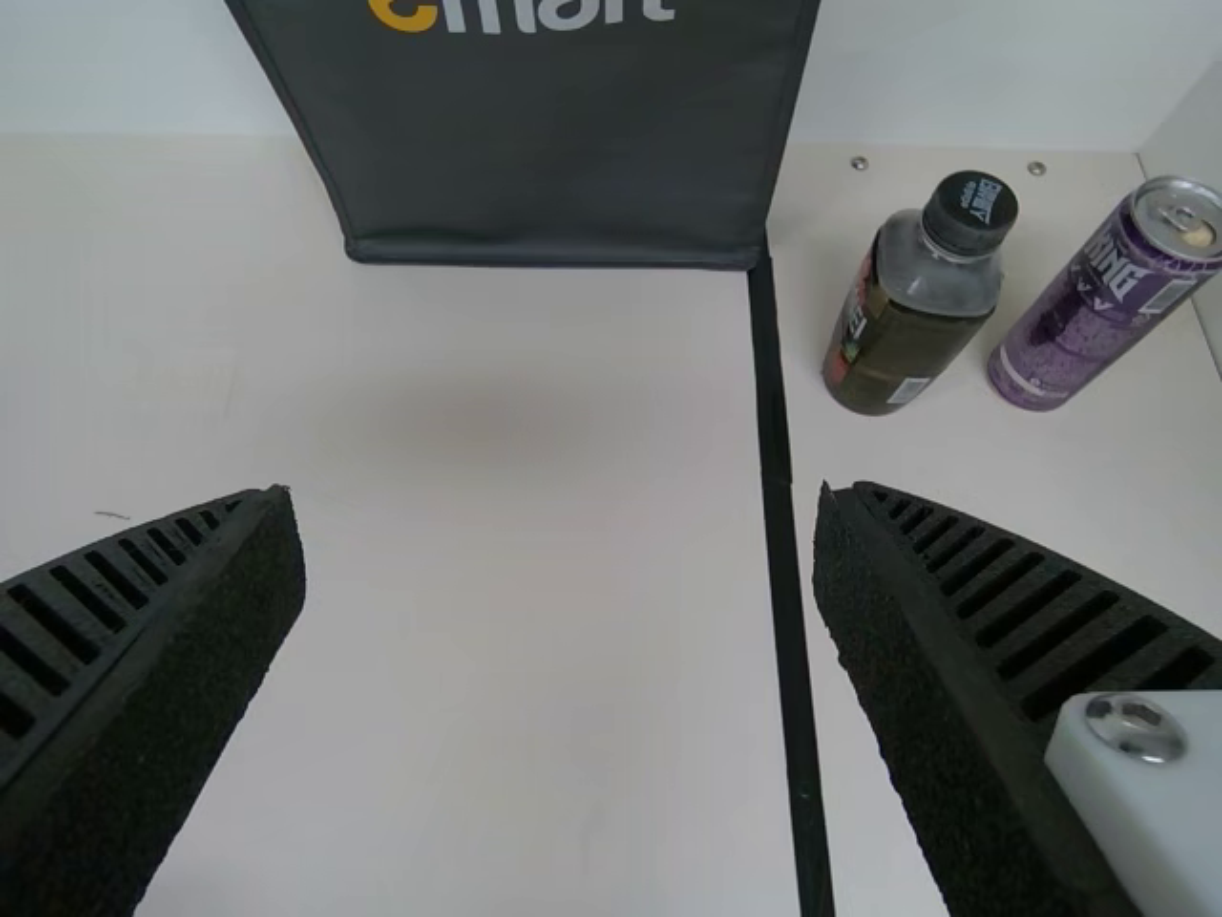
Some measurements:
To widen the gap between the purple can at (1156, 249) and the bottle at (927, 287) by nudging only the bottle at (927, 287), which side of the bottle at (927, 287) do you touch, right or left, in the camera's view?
right

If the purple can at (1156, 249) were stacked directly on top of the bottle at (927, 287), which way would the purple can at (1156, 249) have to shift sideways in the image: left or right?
left

